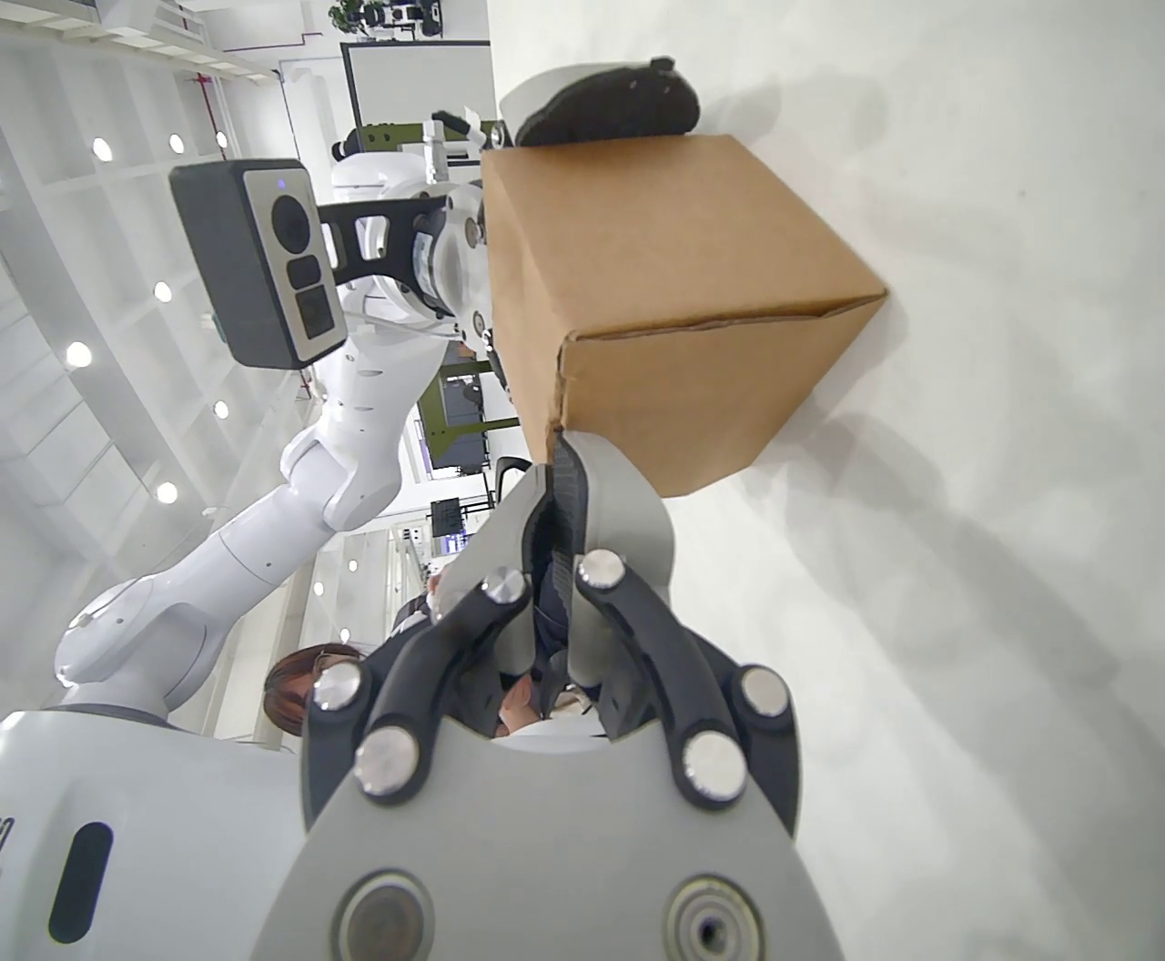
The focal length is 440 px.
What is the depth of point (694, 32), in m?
0.14
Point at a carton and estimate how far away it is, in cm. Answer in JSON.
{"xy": [674, 274], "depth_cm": 9.5}
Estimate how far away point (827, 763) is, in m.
0.15
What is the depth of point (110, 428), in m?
4.18
